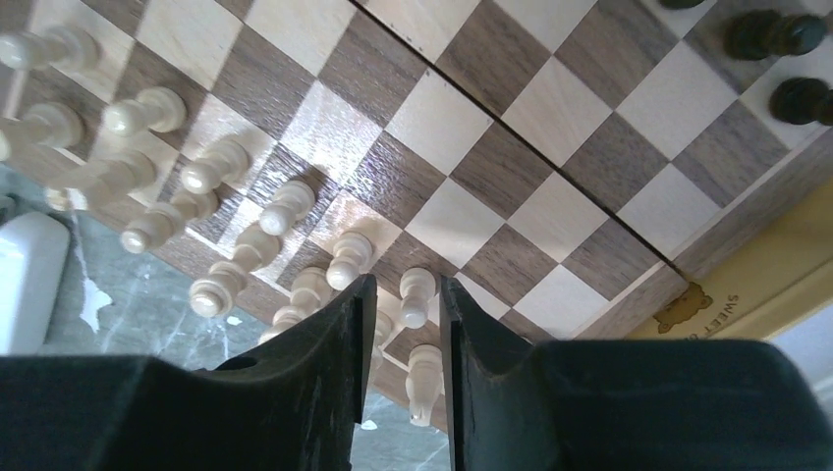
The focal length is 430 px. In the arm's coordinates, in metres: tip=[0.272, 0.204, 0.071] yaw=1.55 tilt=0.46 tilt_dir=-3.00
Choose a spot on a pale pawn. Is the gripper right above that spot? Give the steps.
Pale pawn: at (50, 127)
Going straight down, the gripper lands at: (418, 242)
Error right in the image ≈ -0.142 m
Error up in the image ≈ 0.049 m
Image right, in the arm's axes = (cos(yaw), sin(yaw)) = (cos(1.55), sin(1.55)) = (0.021, 1.000)
Image up, in the arm's axes = (-sin(yaw), cos(yaw)) = (-1.000, 0.021)
Move = error right × image right + error up × image up = -0.142 × (0.021, 1.000) + 0.049 × (-1.000, 0.021) = (-0.052, -0.141) m
Goal = tip + move = (0.272, 0.204) + (-0.052, -0.141) = (0.220, 0.063) m
Length of the move = √((-0.052)² + (-0.141)²) = 0.150 m
Lined up (within 0.02 m)? 0.150 ≥ 0.02, so no
